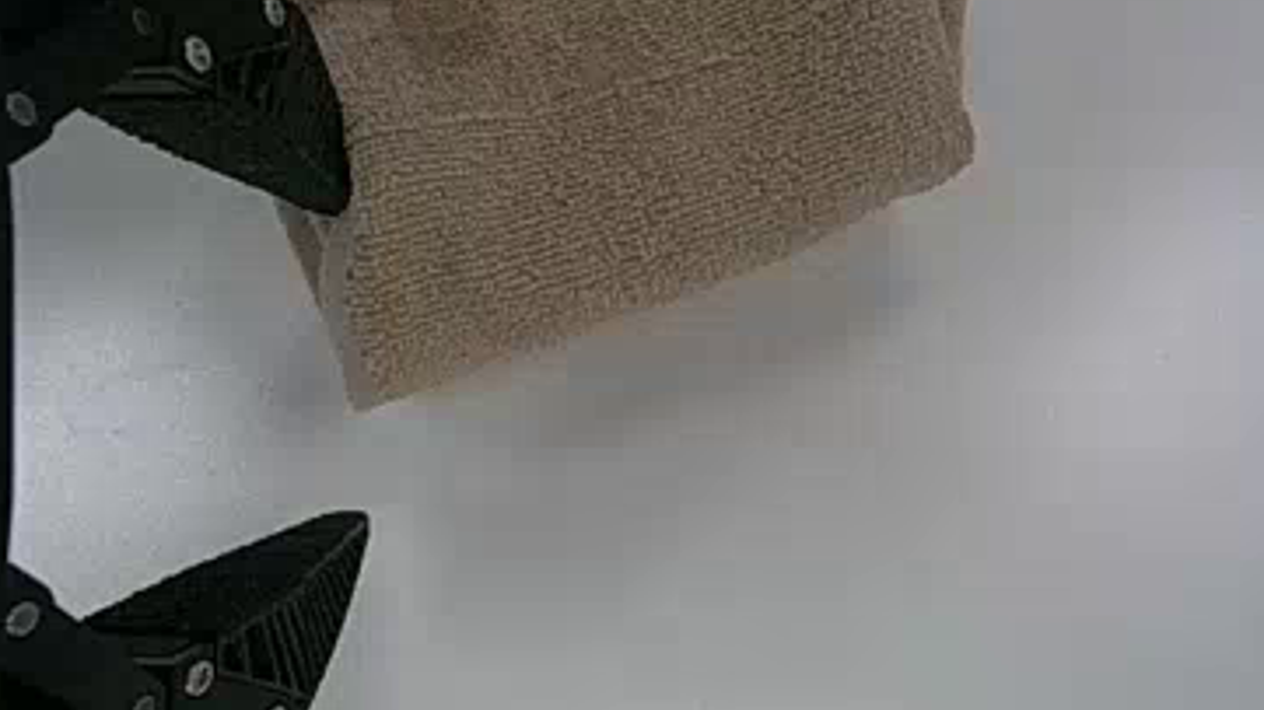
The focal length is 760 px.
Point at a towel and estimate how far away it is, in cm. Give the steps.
Pixel: (639, 110)
Edge pixels: (356, 175), (969, 162)
Size in pixels = √((969 − 356)² + (175 − 162)²) = 613 px
True size ≈ 15.5 cm
Depth = focal length × true size ÷ size in pixels = 760 × 15.5 ÷ 613 = 19.2 cm
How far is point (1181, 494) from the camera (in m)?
0.25
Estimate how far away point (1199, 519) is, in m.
0.25
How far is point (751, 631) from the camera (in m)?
0.22
